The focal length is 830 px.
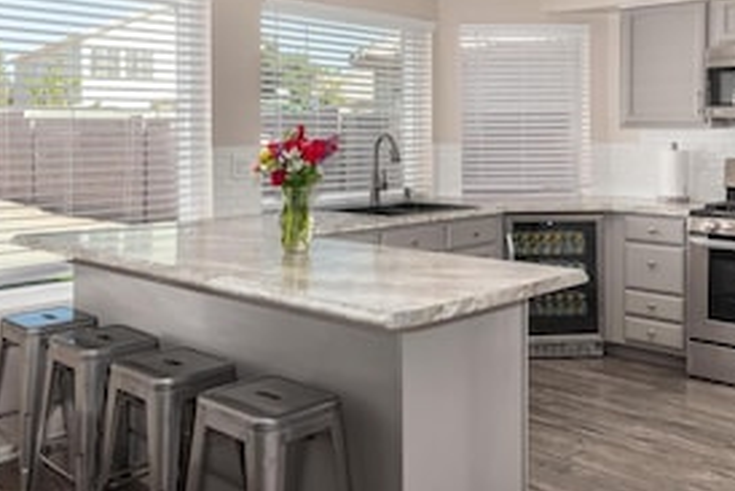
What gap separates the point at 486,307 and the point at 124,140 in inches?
87.2

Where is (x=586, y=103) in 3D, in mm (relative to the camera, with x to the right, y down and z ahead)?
(1490, -1002, 5819)

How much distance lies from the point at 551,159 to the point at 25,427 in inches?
154

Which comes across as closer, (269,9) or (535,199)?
(269,9)

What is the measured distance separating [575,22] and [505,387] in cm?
369

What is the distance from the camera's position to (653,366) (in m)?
5.25

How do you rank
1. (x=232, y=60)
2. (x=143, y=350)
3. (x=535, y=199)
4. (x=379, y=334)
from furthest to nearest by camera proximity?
(x=535, y=199) → (x=232, y=60) → (x=143, y=350) → (x=379, y=334)

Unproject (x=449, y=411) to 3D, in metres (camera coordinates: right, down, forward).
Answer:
(0.23, 0.47, 2.57)

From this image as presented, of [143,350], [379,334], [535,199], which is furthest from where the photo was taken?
[535,199]

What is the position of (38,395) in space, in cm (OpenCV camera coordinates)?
(-125, 56, 314)

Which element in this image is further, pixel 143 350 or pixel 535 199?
pixel 535 199

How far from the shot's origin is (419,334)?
2427 mm

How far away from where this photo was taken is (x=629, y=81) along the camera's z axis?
5.54 metres

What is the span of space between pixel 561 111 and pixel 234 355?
3.67 metres

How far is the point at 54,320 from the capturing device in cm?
331

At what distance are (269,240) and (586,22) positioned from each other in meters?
3.53

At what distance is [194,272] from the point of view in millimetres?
2429

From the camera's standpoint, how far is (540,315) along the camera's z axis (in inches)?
210

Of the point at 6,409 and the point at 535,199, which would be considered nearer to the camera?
the point at 6,409

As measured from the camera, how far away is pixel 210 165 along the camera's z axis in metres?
4.07

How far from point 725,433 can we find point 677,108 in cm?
211

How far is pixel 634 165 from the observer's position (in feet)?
18.9

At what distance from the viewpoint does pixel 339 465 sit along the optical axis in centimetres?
240
